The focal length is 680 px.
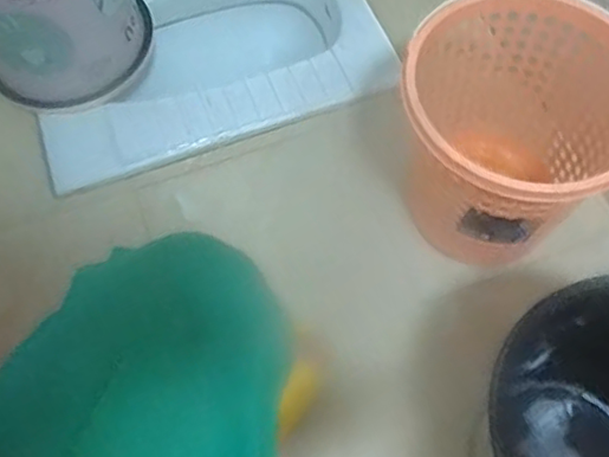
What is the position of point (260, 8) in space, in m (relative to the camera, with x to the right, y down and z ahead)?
(-0.079, -0.398, 1.217)

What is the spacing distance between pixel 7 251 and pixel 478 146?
69.1cm

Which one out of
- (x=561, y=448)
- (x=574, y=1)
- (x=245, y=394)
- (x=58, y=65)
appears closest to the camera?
(x=245, y=394)

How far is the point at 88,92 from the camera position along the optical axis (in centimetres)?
109.5

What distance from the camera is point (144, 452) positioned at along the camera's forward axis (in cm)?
38.1

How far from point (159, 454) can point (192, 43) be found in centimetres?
96.0

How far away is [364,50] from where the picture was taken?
108.2cm

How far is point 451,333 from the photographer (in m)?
0.897

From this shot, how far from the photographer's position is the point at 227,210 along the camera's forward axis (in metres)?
1.013

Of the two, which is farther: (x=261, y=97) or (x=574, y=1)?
(x=261, y=97)

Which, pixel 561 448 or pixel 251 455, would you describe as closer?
pixel 251 455

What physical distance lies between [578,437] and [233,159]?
0.586 m

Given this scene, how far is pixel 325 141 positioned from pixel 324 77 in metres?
0.127

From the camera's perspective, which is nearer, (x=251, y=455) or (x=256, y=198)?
(x=251, y=455)

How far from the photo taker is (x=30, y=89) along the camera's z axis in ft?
3.495

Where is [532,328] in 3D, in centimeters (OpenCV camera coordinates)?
(20.0, 8.7, 60.6)

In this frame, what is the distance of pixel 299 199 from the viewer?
1017 millimetres

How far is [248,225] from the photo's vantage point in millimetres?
1012

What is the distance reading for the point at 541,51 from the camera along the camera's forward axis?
810 millimetres

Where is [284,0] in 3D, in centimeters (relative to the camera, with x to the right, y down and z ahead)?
(-3.6, -40.9, 120.7)

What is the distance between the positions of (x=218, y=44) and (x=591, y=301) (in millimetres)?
843

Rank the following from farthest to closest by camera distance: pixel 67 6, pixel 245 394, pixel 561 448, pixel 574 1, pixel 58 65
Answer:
1. pixel 58 65
2. pixel 67 6
3. pixel 561 448
4. pixel 574 1
5. pixel 245 394

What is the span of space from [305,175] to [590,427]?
19.75 inches
